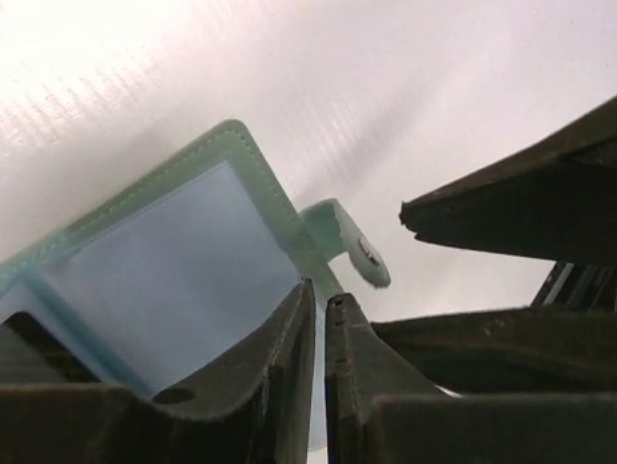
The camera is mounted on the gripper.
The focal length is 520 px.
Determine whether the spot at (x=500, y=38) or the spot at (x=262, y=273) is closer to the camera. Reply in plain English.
The spot at (x=262, y=273) is nearer the lens.
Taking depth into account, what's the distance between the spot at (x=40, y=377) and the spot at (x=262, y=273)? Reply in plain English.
Roughly 0.068 m.
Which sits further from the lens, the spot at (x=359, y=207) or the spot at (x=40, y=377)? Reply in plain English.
I think the spot at (x=359, y=207).
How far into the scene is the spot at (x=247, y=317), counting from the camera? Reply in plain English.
Looks like 0.175 m.
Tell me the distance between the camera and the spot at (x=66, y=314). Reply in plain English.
The camera is 0.150 m from the spot at (x=66, y=314).
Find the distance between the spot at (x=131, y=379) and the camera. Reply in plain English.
It's about 0.163 m away.
